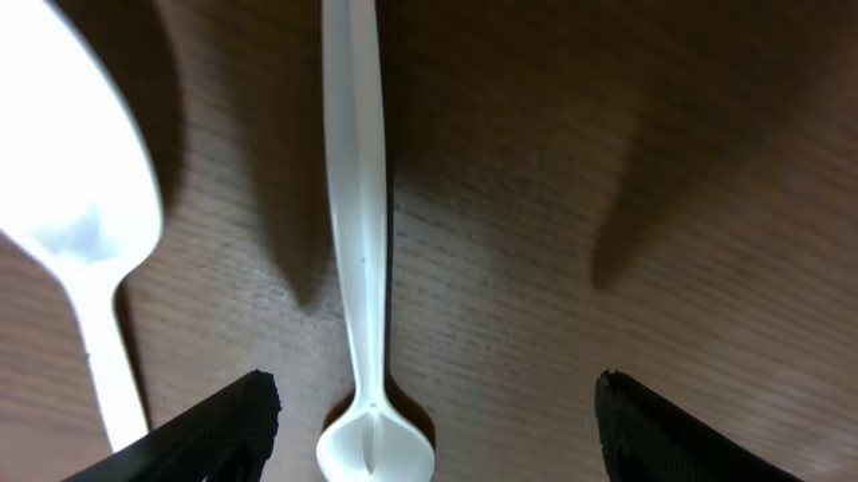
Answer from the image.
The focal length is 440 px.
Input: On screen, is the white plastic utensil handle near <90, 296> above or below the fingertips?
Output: above
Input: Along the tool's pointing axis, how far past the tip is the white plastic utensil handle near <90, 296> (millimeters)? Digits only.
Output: 18
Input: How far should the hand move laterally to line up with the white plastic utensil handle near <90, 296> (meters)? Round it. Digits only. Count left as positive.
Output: 0.08
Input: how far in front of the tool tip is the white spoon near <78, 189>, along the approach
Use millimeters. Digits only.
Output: 13
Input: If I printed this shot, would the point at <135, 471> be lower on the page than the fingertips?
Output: yes
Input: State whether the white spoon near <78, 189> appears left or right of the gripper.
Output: left
